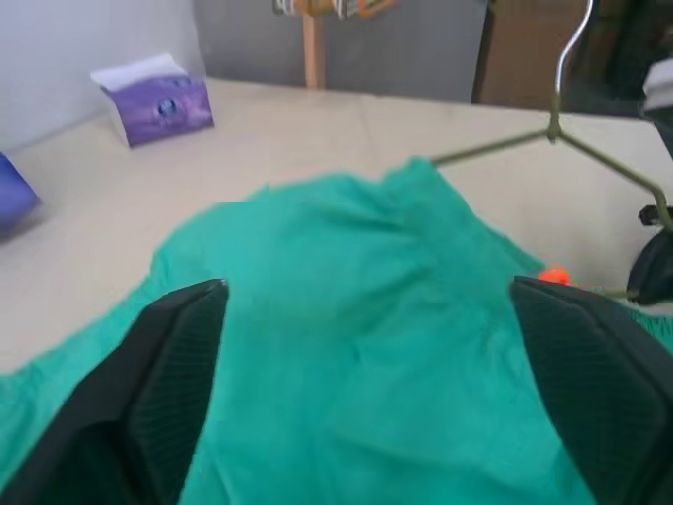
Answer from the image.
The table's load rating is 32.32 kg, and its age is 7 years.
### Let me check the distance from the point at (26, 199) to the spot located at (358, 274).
32.2 cm

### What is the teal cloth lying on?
The teal cloth is lying on a pale tabletop.

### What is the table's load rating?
32.32 kg

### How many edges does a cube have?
A cube has twelve edges.

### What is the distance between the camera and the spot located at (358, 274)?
26.1 cm

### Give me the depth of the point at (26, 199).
37.0 cm

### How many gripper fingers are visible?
Two gripper fingers are visible.

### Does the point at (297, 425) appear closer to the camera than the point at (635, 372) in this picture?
no

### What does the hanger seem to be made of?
Metal wire

